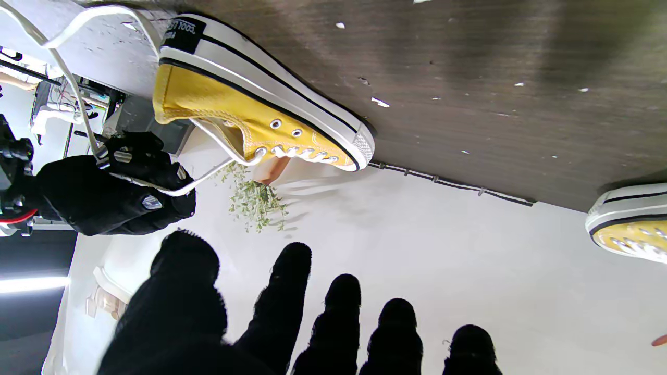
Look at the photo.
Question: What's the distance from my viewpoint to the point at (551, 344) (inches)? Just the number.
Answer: 14.7

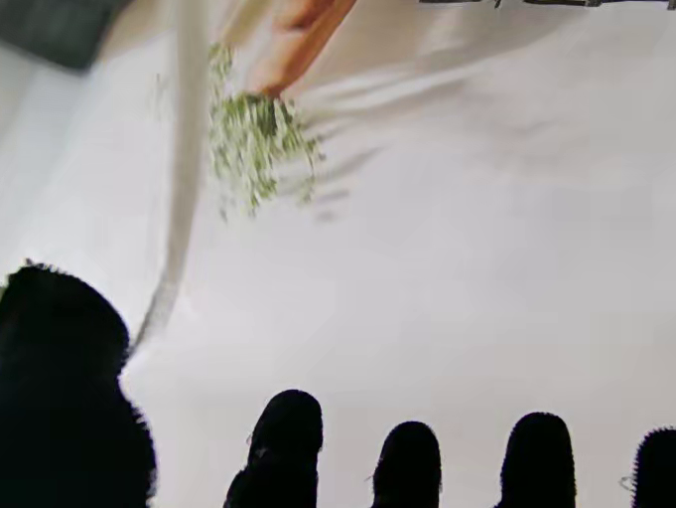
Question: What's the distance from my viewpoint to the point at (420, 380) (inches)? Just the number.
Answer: 13.2

